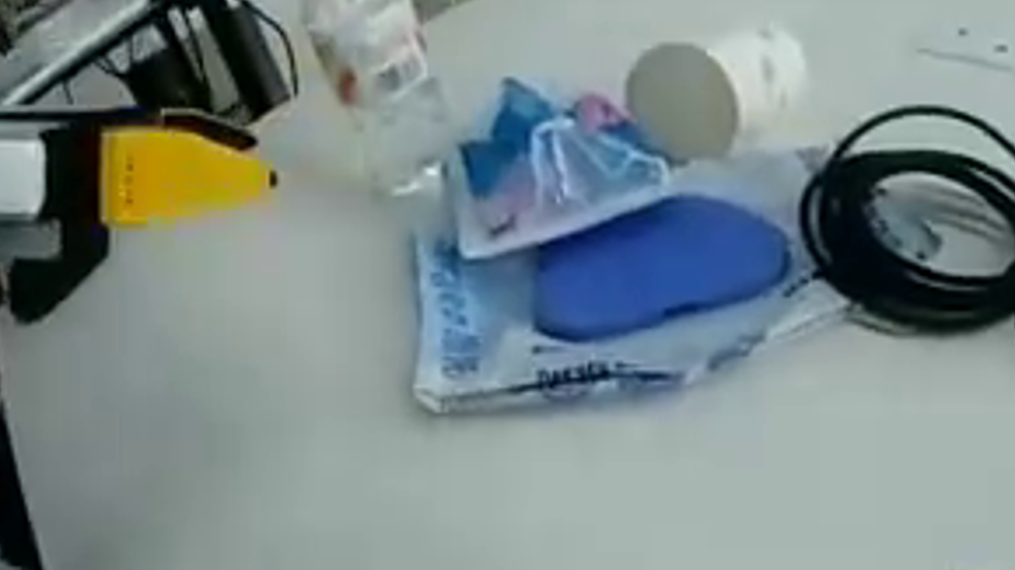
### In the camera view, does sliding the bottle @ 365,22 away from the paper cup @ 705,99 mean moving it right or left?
left

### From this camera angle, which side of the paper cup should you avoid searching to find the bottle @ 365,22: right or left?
right

